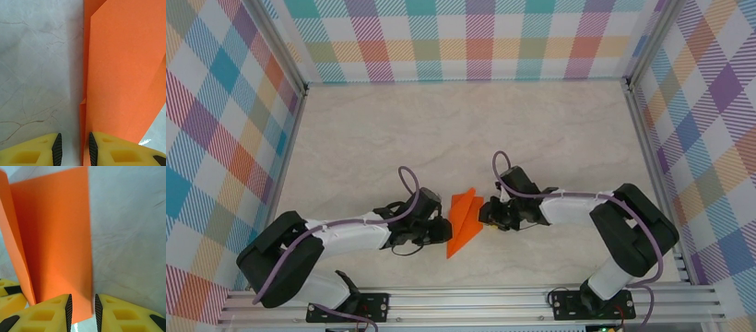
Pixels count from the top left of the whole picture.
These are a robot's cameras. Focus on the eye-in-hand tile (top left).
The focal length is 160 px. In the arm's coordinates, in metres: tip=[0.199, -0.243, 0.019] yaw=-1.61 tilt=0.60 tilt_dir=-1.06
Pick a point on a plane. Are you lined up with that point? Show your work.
Plane: pixel (129, 62)
Where the gripper would land if it went straight down: (71, 136)
Error right in the picture ~ 0.029 m
Error up in the picture ~ 0.044 m
Picture right, in the arm's axes = (cos(yaw), sin(yaw)) = (cos(-1.61), sin(-1.61)) = (-0.039, -0.999)
Picture up, in the arm's axes = (-sin(yaw), cos(yaw)) = (0.999, -0.039)
Move = error right * picture right + error up * picture up = 0.029 * (-0.039, -0.999) + 0.044 * (0.999, -0.039) = (0.043, -0.031) m
New position = tip + move = (0.199, -0.243) + (0.043, -0.031) = (0.242, -0.274) m
Length of the move = sqrt(0.043**2 + (-0.031)**2) = 0.053 m
Lined up (within 0.02 m)? 0.053 >= 0.02, so no
